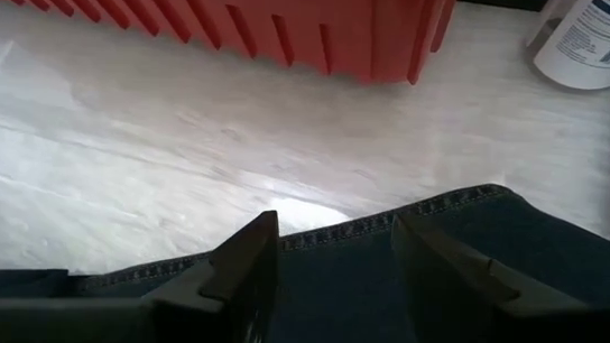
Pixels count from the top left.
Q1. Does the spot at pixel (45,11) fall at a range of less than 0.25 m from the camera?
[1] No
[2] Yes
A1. 1

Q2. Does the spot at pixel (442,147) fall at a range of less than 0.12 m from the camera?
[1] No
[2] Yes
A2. 1

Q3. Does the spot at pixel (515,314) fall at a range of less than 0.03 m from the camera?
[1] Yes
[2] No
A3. 2

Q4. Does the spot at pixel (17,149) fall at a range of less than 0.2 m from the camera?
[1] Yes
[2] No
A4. 2

